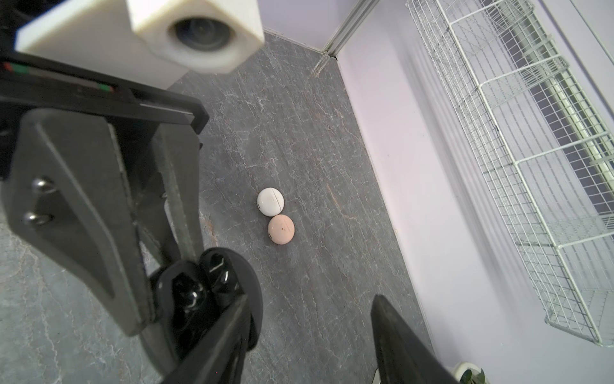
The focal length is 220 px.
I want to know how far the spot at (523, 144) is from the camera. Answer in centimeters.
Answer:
Roughly 38.9 centimeters.
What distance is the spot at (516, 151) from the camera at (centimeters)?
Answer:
Roughly 40.1 centimeters.
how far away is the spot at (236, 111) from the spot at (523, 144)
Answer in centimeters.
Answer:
Roughly 54.0 centimeters.
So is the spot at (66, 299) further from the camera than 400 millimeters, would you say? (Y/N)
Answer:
N.
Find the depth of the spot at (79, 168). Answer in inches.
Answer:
Roughly 2.9 inches.
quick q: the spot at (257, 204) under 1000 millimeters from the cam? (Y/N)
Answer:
Y.
